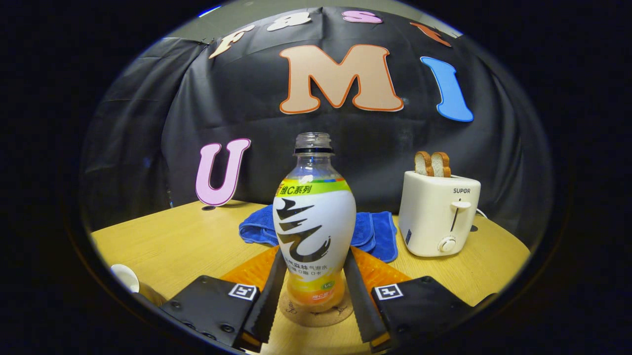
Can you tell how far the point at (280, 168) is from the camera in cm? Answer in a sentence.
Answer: The z-distance from the camera to the point at (280, 168) is 41.9 cm.
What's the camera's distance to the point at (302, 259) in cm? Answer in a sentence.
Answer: From the lens, the point at (302, 259) is about 8.2 cm away.
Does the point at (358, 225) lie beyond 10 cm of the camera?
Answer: Yes.
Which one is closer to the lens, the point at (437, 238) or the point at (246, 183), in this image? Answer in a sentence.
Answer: Of the point at (437, 238) and the point at (246, 183), the lower depth value goes to the point at (437, 238).
